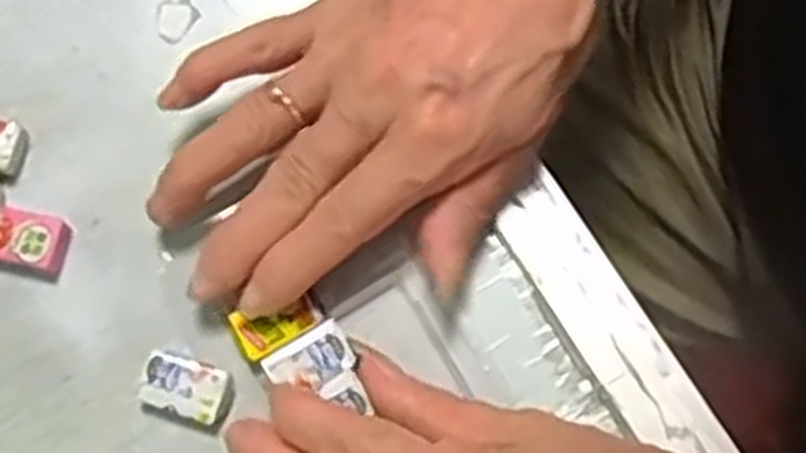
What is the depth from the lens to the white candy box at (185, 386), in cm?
32.2
